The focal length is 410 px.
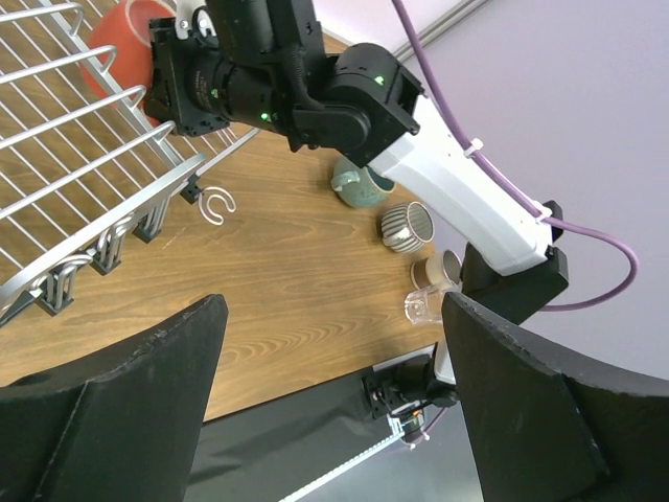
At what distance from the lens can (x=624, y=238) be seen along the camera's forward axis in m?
0.767

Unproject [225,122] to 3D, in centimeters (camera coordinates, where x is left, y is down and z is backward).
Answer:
(11.2, -13.1, -40.5)

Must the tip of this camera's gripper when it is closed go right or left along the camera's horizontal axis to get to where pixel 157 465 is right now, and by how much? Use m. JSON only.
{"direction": "left", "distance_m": 0.040}

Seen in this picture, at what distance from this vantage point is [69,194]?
0.425 meters

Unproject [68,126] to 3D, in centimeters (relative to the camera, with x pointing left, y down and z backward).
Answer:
(29.5, -14.0, -44.3)

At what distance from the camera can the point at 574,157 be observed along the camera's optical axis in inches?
32.28

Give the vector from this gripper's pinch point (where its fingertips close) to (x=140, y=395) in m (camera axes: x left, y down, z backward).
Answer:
(0.040, 0.012, 0.063)

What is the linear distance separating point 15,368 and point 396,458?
1.834 feet

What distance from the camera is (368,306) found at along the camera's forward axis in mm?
743

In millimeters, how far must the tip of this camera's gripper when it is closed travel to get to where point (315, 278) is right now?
521

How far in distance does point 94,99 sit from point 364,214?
0.488 meters

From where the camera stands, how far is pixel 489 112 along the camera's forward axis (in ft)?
3.063

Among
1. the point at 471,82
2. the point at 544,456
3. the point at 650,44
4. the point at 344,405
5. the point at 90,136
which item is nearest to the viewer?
the point at 544,456

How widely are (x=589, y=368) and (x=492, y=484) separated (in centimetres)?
4.5

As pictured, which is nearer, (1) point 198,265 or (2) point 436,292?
(1) point 198,265

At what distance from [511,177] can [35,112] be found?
2.800ft

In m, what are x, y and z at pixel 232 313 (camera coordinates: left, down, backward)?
(0.141, 0.079, -0.545)

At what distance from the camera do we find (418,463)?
0.720 meters

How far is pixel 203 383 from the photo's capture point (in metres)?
0.125

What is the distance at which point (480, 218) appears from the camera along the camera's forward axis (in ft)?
1.144

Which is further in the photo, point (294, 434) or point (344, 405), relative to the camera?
point (344, 405)

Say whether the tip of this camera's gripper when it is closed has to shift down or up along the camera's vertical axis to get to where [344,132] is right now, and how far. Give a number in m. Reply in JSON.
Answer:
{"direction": "up", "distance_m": 0.106}

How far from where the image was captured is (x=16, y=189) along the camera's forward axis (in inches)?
14.84

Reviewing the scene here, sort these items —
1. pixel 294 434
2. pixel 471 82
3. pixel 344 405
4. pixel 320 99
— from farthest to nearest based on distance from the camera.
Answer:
pixel 471 82 → pixel 344 405 → pixel 294 434 → pixel 320 99

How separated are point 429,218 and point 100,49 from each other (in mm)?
669

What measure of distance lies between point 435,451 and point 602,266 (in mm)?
484

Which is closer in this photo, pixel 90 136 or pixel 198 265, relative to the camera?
pixel 90 136
